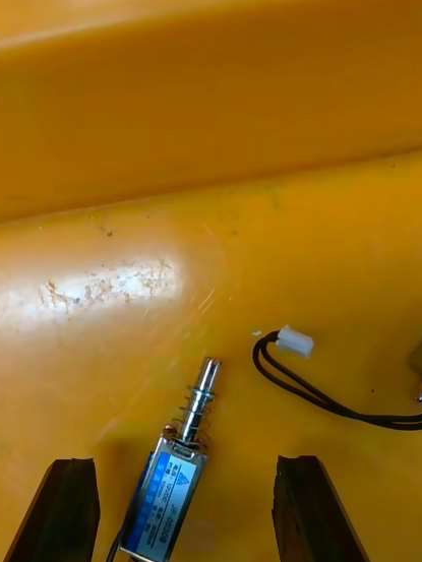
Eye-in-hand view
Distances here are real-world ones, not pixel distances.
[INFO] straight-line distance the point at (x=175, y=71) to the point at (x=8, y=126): 3.4 cm.
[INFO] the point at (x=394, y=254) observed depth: 12.1 cm.
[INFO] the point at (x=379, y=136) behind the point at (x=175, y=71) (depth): 4.0 cm.
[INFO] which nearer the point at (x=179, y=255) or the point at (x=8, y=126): The point at (x=8, y=126).
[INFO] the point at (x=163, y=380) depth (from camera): 11.8 cm.
